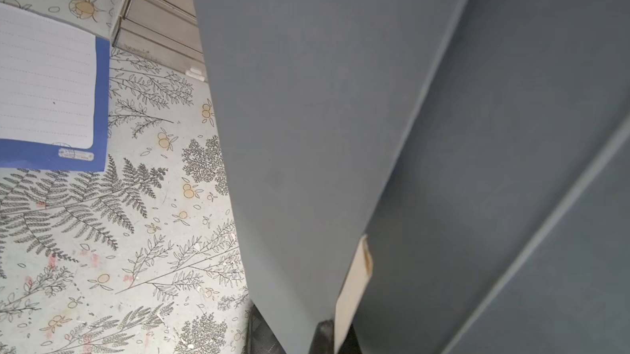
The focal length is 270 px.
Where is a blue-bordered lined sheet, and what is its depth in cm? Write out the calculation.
Position in the image: (22, 80)
Edge pixels: (22, 168), (27, 11)
Size in pixels = sqrt((27 - 22)**2 + (168 - 11)**2) = 157 px
Actual size ~ 12.8 cm
Distance = focal length * actual size / size in pixels = 270 * 12.8 / 157 = 22.0 cm
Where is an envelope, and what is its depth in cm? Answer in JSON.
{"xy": [353, 289], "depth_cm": 7.3}
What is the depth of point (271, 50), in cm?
6.4
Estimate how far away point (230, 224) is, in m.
0.357
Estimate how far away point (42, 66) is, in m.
0.238
